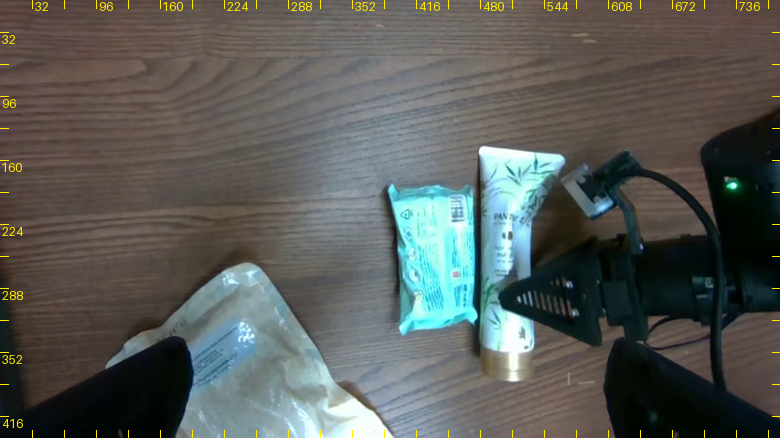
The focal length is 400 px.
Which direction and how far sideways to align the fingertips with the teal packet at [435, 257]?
Right: 0.038 m
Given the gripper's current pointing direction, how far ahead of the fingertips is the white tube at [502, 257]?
0.226 m
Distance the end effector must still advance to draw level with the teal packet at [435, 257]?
0.230 m
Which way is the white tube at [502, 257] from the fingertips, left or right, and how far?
Right: 0.096 m
